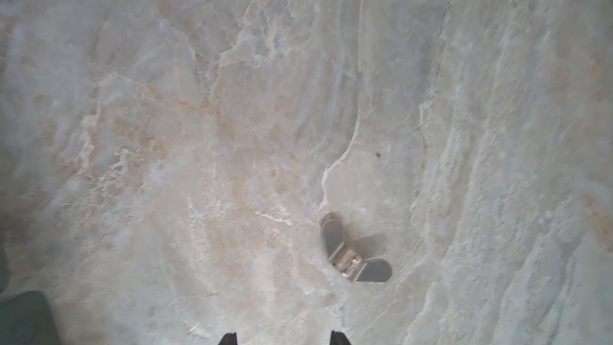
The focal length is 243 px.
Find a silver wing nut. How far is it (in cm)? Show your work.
Location: (353, 252)
Edge pixels: (320, 228), (381, 283)
Size in the image = √((381 − 320)² + (283 − 228)²) = 82 px
Physical size ≈ 6.1 cm
Depth = focal length × physical size / size in the image = 243 × 6.1 / 82 = 18.1 cm
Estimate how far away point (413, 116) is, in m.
0.17
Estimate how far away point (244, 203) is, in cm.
17.0
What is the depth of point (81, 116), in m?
0.16
